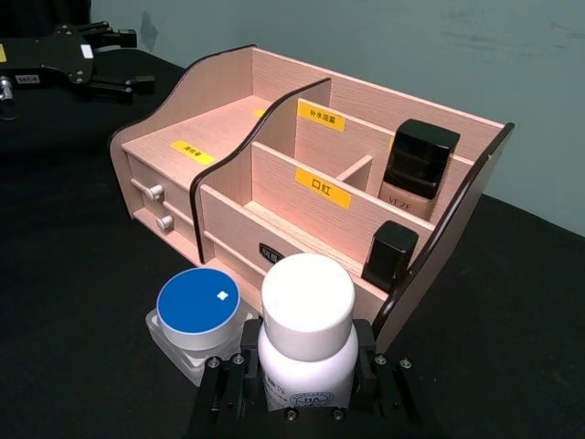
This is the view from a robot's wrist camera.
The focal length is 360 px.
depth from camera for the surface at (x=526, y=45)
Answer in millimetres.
357
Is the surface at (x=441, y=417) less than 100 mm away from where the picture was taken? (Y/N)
N
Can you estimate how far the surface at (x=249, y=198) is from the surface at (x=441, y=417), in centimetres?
22.4
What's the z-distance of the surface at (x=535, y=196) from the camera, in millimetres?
417
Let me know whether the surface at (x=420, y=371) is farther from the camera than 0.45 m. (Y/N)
N
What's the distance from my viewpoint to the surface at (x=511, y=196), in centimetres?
43.5
